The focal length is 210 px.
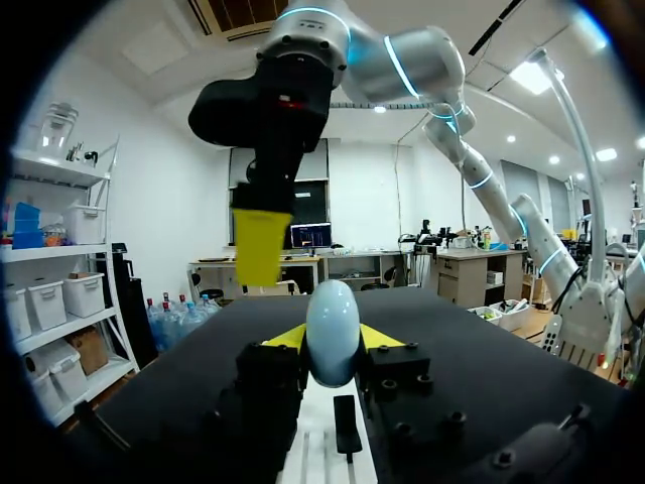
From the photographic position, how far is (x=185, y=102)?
4.609 feet

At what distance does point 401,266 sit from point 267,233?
2690 mm

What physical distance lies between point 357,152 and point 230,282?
8.540 feet

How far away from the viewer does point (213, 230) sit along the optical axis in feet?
9.249

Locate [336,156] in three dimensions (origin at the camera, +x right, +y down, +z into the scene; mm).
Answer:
(56, -1287, 2871)

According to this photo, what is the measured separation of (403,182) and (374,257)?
119.4 cm

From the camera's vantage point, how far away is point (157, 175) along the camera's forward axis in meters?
1.610

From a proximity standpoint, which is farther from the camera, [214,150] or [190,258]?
[214,150]

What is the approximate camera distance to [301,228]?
2.635m

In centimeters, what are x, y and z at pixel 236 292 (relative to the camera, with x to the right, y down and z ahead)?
(-134.1, 65.3, 270.8)

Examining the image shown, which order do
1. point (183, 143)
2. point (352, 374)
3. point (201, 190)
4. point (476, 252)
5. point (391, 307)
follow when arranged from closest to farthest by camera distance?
1. point (352, 374)
2. point (391, 307)
3. point (476, 252)
4. point (183, 143)
5. point (201, 190)

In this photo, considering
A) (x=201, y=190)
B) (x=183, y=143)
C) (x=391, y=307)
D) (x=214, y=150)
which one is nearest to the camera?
(x=391, y=307)

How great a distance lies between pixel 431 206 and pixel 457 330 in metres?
2.828

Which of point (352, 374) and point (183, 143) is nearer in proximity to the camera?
point (352, 374)

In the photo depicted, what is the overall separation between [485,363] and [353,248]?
260.6cm

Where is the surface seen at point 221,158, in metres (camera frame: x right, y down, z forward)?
(-1.766, -1.390, 2.842)

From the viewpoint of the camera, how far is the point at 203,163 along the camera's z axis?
2.493 metres

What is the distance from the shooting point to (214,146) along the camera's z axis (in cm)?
265.3

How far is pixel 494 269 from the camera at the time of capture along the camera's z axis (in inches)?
70.49

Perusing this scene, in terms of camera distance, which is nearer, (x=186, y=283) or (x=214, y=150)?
(x=186, y=283)

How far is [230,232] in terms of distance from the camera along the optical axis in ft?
9.413

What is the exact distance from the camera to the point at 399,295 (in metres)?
0.650

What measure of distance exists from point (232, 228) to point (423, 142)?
317.8 centimetres
